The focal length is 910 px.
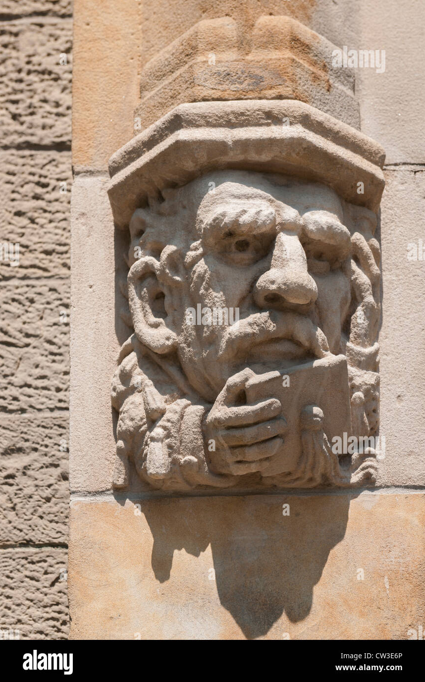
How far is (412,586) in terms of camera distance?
2602 mm

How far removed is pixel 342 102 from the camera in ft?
9.15

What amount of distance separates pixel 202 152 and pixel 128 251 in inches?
17.2

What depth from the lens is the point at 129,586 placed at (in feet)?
8.64

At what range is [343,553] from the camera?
2616 millimetres

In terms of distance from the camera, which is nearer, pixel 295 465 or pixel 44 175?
pixel 295 465

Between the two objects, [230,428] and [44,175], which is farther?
[44,175]

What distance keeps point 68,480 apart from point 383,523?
96 cm

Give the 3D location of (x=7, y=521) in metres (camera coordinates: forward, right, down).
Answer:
(2.82, -0.63, 0.56)

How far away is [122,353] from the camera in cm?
276

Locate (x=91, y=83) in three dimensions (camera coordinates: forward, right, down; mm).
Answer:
(3040, -403, -857)

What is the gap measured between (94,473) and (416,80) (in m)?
1.63

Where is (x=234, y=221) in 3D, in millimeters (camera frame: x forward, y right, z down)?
(2494, 60, -327)

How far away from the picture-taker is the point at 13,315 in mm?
2935

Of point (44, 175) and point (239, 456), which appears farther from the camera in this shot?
point (44, 175)

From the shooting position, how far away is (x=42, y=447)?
9.36ft

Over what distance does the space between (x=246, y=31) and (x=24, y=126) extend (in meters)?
0.83

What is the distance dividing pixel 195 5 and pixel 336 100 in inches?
20.8

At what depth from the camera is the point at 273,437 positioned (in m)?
2.46
